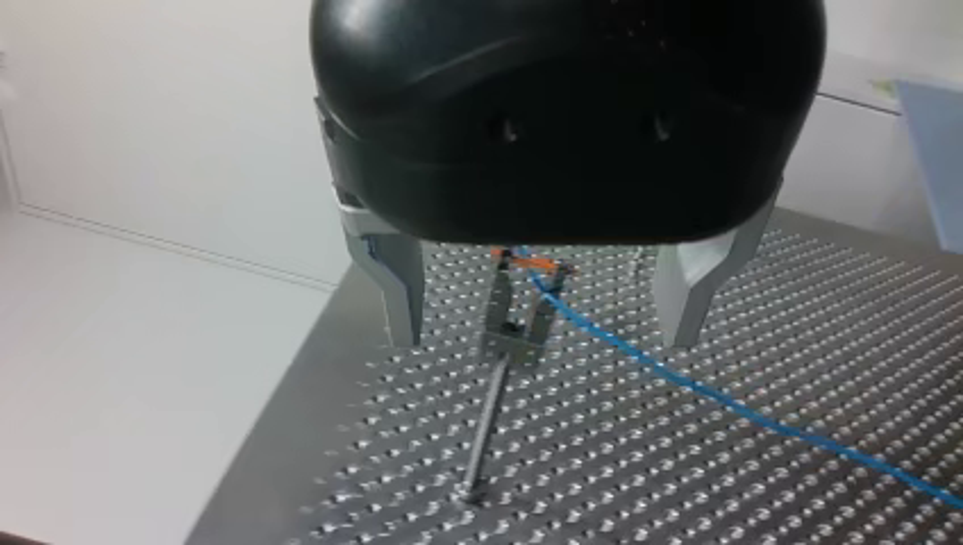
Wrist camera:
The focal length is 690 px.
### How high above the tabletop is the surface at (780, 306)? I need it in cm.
0.0 centimetres

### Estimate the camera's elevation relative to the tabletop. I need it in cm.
32.5 centimetres

